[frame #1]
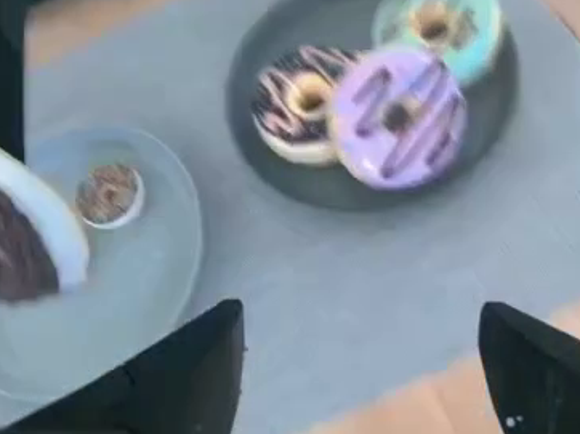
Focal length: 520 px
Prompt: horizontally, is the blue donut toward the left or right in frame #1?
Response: right

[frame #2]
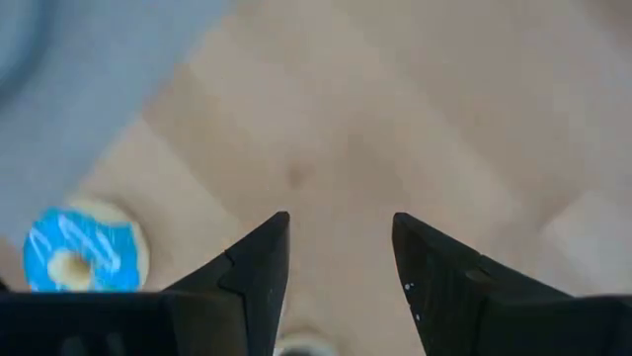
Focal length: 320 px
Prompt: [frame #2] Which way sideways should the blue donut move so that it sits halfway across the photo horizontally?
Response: right

